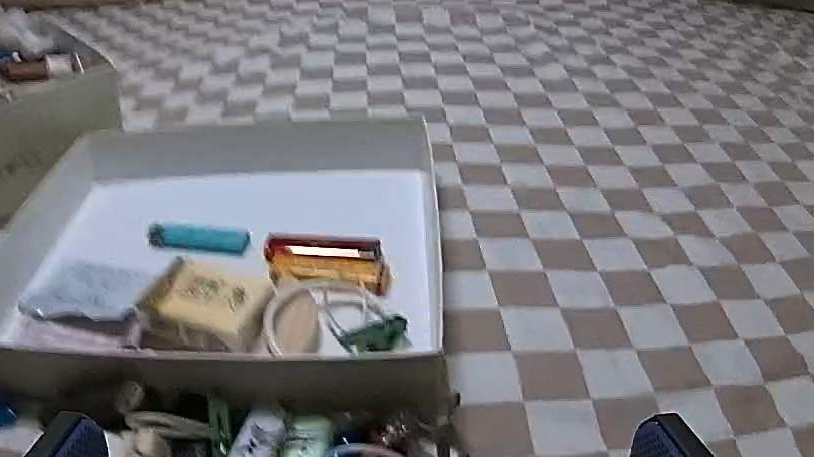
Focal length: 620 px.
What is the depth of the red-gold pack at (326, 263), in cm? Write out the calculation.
Physical size: about 8.4 cm
Edges: (266, 260), (388, 268)
Apparent size = sqrt((388 - 266)^2 + (268 - 260)^2) = 122 px
Depth = focal length * physical size / apparent size = 620 * 8.4 / 122 = 42.7 cm
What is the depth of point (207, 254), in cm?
44.6
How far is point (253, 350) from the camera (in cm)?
35.3
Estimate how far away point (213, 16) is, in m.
0.936
